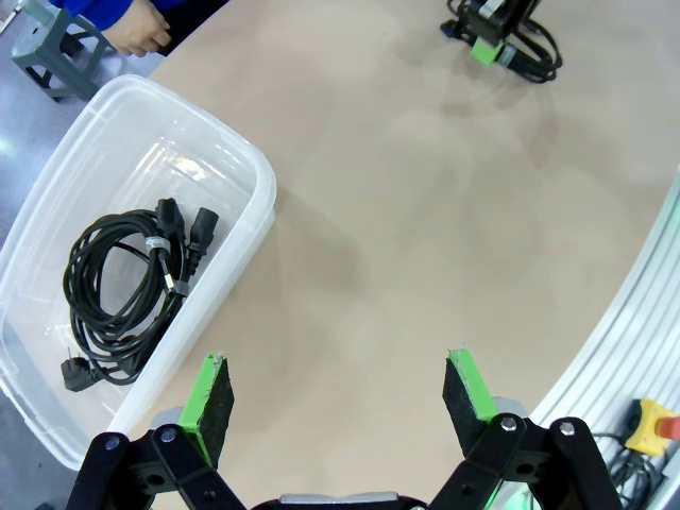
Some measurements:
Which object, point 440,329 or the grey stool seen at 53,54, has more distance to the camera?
grey stool seen at 53,54
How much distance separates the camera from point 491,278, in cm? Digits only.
36.3
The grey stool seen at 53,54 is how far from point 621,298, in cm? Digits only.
192.7
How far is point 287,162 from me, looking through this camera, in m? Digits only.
0.387
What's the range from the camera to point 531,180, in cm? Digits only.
37.0
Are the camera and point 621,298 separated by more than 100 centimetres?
No
